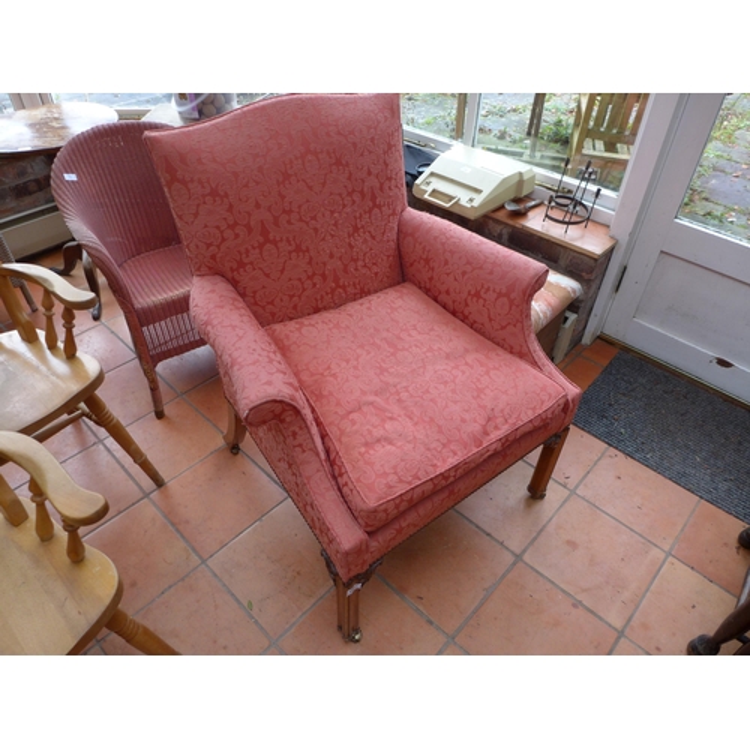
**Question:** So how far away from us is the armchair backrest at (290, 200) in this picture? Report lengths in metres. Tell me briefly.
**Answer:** Somewhere near 1.53m.

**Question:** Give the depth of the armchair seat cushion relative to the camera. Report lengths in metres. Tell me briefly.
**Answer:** It's about 1.42m away.

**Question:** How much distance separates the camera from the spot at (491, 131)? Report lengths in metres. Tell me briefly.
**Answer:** 2.21m, roughly.

